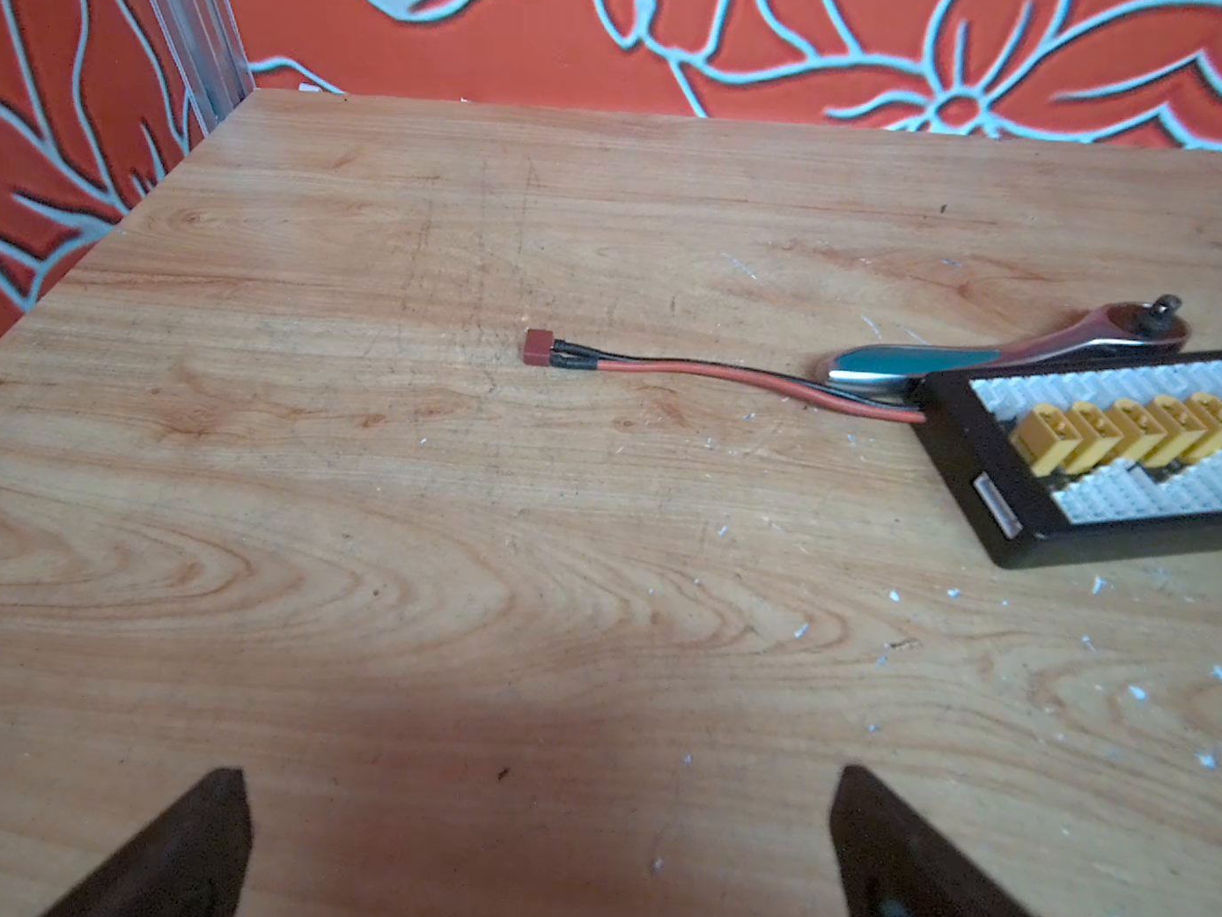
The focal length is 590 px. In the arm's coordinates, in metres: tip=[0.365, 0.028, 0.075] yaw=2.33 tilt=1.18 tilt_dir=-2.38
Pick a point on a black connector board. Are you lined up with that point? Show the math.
Black connector board: pixel (1178, 519)
Going straight down, the gripper lands at: (538, 865)
Error right in the picture ≈ 0.195 m
Error up in the picture ≈ 0.080 m
Picture right, in the arm's axes = (cos(yaw), sin(yaw)) = (cos(2.33), sin(2.33)) = (-0.688, 0.725)
Picture up, in the arm's axes = (-sin(yaw), cos(yaw)) = (-0.725, -0.688)
Move = error right * picture right + error up * picture up = 0.195 * (-0.688, 0.725) + 0.080 * (-0.725, -0.688) = (-0.192, 0.086) m
Target = tip + move = (0.365, 0.028) + (-0.192, 0.086) = (0.173, 0.114) m
Distance to move = sqrt((-0.192)^2 + 0.086^2) = 0.210 m
Lined up (within 0.02 m)? 0.210 >= 0.02, so no
